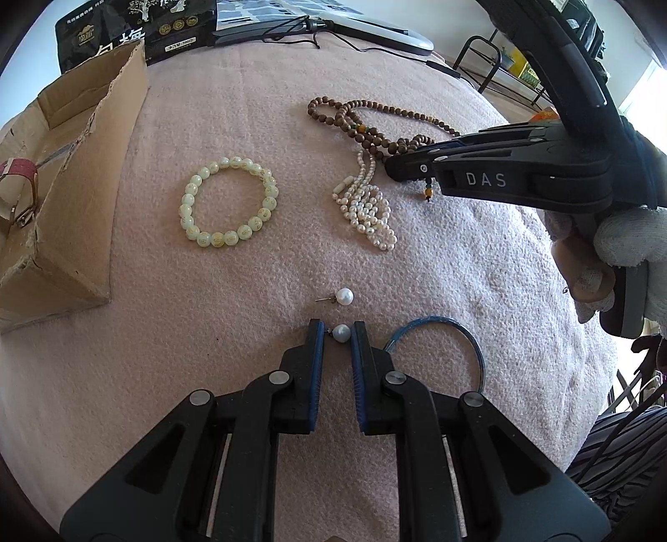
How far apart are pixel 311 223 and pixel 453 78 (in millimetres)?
428

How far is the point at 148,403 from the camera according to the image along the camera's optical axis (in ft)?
0.27

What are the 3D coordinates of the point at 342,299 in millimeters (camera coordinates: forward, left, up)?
(125, -4, -18)

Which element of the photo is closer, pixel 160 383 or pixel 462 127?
pixel 160 383

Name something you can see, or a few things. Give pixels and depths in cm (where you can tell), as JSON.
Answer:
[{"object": "pink cloth", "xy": [208, 333], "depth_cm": 10.5}, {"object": "pale green bead bracelet", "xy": [228, 202]}, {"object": "open cardboard box", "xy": [75, 200]}, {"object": "blue bangle", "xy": [450, 329]}, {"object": "pearl earring", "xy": [341, 333], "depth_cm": 11.6}, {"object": "red-strapped watch", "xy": [18, 183]}]

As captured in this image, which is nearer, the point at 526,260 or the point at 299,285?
the point at 299,285

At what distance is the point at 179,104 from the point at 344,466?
0.941 ft

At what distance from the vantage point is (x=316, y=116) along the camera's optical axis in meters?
0.18

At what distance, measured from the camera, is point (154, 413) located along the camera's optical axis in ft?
0.27

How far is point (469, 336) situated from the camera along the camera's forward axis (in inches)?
5.18

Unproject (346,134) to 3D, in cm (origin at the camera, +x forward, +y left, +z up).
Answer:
(18.0, -0.9, 9.9)

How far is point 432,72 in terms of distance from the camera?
0.32 metres

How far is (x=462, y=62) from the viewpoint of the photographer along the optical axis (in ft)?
4.67

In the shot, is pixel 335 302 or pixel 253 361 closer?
pixel 253 361

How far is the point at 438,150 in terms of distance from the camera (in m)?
0.13

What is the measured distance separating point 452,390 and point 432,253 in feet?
0.27

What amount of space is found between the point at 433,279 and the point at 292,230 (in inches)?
3.36

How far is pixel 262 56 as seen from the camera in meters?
0.23
